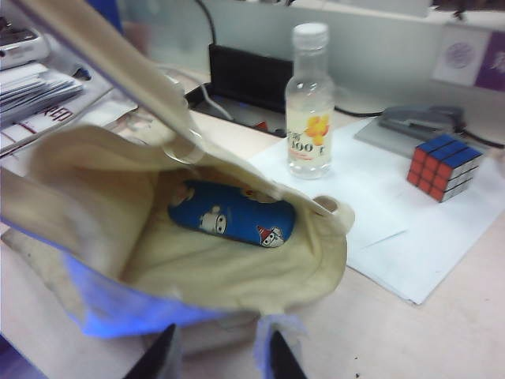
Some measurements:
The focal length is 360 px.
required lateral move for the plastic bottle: Right.
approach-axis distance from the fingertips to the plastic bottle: 388 mm.
